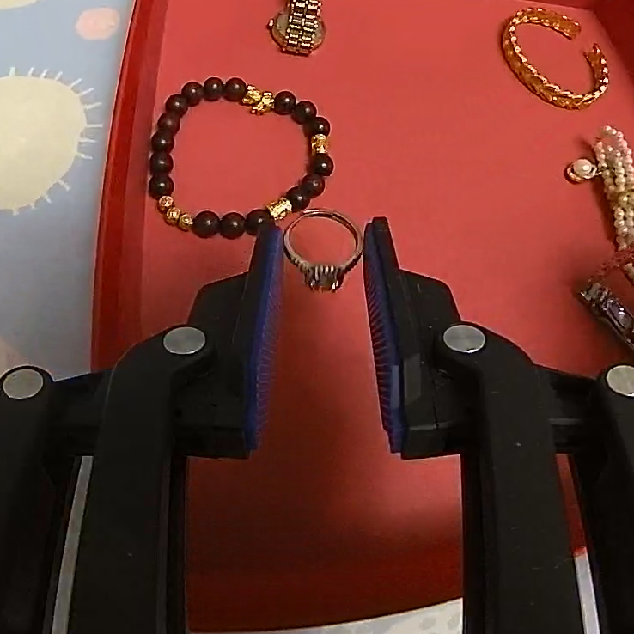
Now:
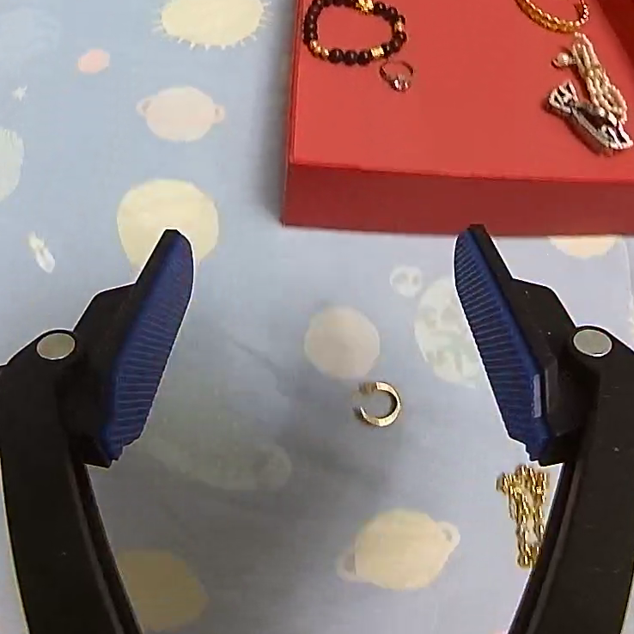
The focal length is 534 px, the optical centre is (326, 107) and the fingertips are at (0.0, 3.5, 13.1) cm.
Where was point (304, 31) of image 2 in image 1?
[151, 168]
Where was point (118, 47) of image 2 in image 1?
out of view
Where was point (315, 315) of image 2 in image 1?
out of view
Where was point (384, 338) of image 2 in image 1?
out of view
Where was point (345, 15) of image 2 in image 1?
[226, 121]
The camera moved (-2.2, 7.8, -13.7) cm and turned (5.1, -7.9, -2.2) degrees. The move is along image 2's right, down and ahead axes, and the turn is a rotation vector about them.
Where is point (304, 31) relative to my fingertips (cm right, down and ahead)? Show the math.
Match in image 1: (151, 168)
Lens distortion: small
With the camera's turn undone = (151, 168) rotated by (-5.1, 7.9, 2.2) degrees = (225, 209)
Disparity in y = 209 - 31 = 178 px
Pixels from centre = 209 - 107 = 102 px
Depth = (focal length × move down - pixels from centre × move ahead) / disparity = (534 × 7.8 - 102 × (-13.7)) / 178 = (4165.2 - (-1397.4)) / 178 = 5562.6 / 178 = 31.3 cm
Right of the camera = (x - centre x) × depth / focal length = (304 - 326) × 31.3 / 534 = -1.3 cm
Down from the camera = (y - centre y) × depth / focal length = (31 - 107) × 31.3 / 534 = -4.5 cm
Offset = (right, down, depth) - fingertips = (-1.3, -4.5, 31.3) - (0.0, 3.5, 13.1) = (-1.3, -8.0, 18.2) cm
Is that point where the fingertips would close? no
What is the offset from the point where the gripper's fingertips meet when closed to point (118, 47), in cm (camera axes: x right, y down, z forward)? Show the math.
Match in image 1: out of view, so can't triangulate
Estimated depth ≈ 28.8 cm
Right of the camera ≈ -11.9 cm
Down from the camera ≈ -3.4 cm
Offset = (right, down, depth) - fingertips = (-11.9, -3.4, 28.8) - (0.0, 3.5, 13.1) = (-11.9, -6.9, 15.7) cm
Is that point where the fingertips would close? no
